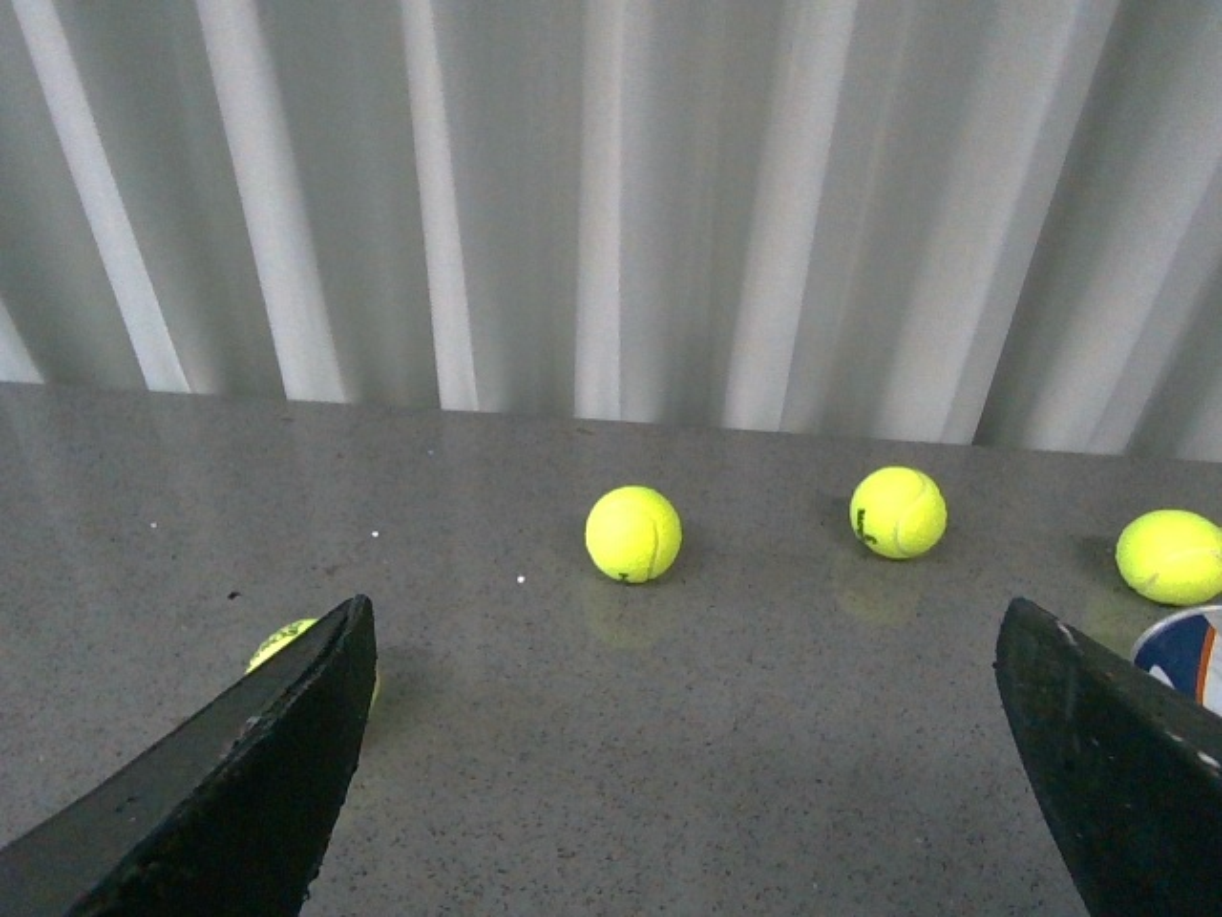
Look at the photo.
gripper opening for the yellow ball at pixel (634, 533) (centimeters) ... 6.5
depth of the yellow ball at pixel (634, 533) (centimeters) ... 51.5
